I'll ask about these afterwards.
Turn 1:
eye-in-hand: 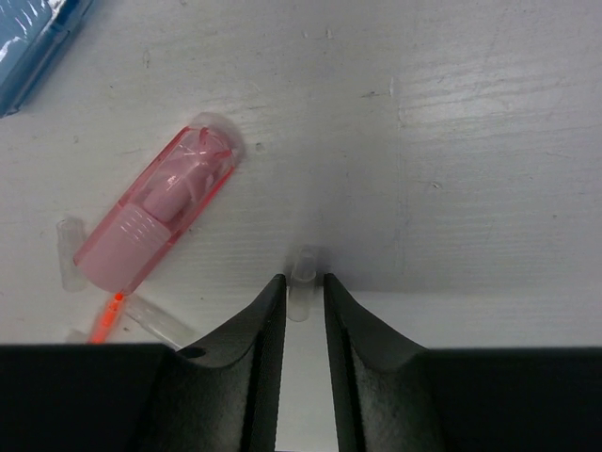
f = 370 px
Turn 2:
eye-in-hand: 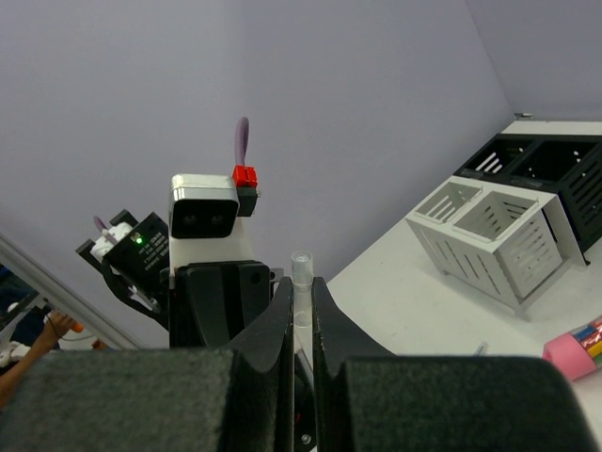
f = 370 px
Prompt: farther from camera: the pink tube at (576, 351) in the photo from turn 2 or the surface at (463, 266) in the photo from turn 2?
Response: the surface at (463, 266) in the photo from turn 2

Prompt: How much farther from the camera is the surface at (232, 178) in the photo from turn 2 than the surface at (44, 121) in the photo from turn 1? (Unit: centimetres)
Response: 14.7 centimeters

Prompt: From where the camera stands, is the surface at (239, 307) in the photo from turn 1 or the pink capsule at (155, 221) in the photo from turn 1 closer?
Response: the pink capsule at (155, 221) in the photo from turn 1

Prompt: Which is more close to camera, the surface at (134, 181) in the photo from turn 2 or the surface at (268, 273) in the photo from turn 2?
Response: the surface at (268, 273) in the photo from turn 2

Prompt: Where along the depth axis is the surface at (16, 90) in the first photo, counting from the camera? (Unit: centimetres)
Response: 11.1 centimeters

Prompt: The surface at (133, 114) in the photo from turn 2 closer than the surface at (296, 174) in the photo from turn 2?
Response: yep

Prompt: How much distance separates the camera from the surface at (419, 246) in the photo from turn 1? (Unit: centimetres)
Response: 13.7 centimeters

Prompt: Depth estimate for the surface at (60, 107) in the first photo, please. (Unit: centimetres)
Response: 12.3 centimeters

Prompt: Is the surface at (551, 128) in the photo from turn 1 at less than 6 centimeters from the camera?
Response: nope

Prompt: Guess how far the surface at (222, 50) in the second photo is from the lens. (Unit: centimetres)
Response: 69.7 centimeters

